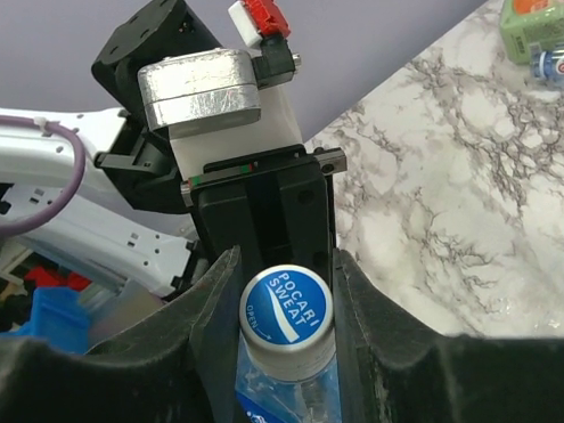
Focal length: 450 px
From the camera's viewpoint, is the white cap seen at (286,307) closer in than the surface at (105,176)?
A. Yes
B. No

A

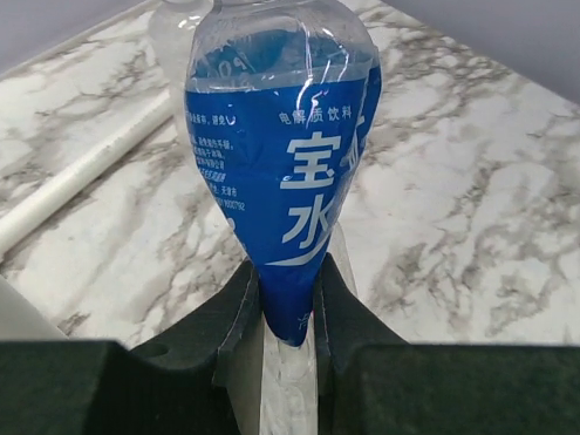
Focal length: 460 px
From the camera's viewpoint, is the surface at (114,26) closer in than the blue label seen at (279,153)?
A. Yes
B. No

B

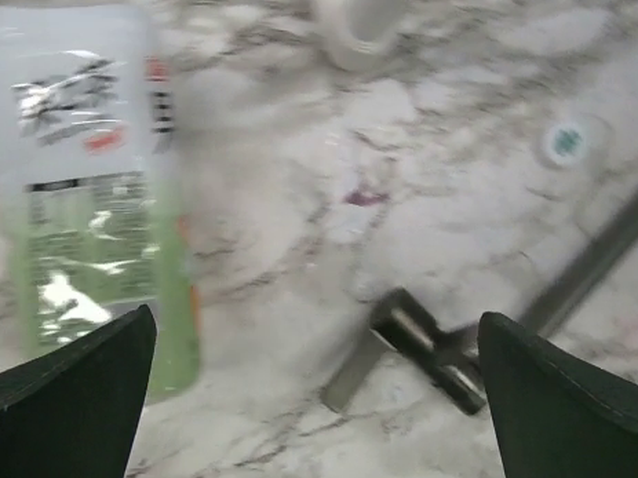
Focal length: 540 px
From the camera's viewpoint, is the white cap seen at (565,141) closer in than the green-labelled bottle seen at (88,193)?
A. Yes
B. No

B

